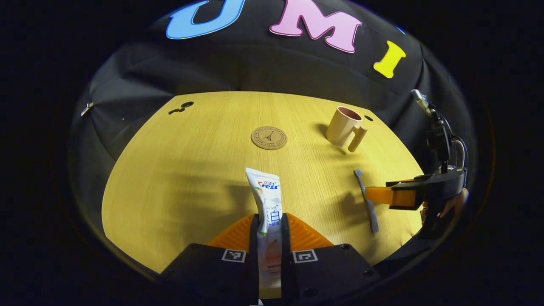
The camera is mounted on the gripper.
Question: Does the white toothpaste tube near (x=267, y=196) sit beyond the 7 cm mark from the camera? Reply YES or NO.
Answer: YES.

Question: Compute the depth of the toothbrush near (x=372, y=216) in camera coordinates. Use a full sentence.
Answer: The toothbrush near (x=372, y=216) appears at a camera distance of 20 cm.

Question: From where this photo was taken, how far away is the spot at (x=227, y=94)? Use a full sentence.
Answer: The spot at (x=227, y=94) sits 48 cm from the camera.

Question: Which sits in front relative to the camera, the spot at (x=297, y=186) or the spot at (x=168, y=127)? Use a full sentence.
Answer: Between the spot at (x=297, y=186) and the spot at (x=168, y=127), the one that comes first in depth is the spot at (x=297, y=186).

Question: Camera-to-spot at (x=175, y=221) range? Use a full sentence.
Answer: The spot at (x=175, y=221) is at a depth of 16 cm.

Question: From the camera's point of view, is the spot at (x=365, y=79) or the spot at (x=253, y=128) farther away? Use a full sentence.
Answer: Ranking the spot at (x=253, y=128) and the spot at (x=365, y=79) by depth, the farther comes out as the spot at (x=365, y=79).

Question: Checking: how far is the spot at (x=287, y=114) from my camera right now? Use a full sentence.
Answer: The camera depth at the spot at (x=287, y=114) is 42 cm.

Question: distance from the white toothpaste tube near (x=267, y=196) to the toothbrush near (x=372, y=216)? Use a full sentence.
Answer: The toothbrush near (x=372, y=216) lies at a distance from the white toothpaste tube near (x=267, y=196) of about 24 cm.

